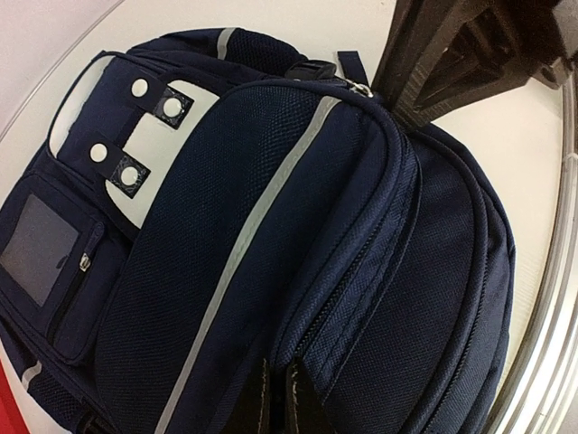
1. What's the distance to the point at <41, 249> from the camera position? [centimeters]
20.8
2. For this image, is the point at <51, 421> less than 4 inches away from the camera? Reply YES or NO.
NO
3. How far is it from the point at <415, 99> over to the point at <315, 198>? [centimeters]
7.4
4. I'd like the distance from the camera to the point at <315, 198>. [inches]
4.3
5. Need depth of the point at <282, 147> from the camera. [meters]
0.122
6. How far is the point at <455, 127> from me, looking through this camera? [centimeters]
28.7
